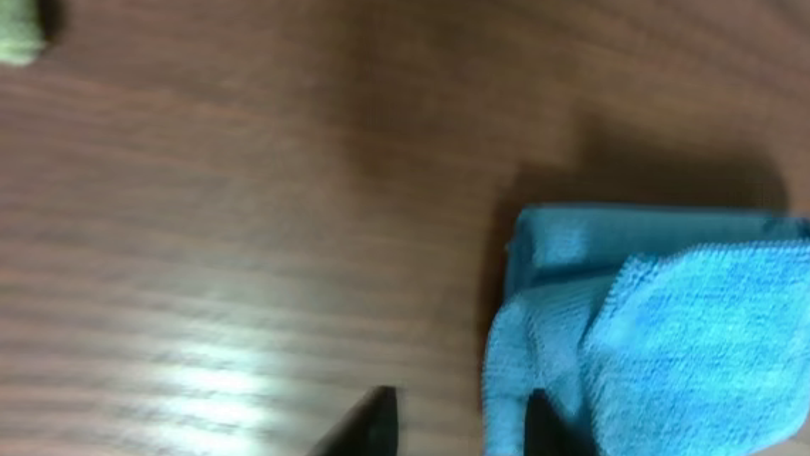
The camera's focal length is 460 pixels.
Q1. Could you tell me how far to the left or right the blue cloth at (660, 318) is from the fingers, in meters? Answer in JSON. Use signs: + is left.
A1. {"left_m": -0.075}

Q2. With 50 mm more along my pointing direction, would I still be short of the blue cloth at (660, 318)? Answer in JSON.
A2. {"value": true}

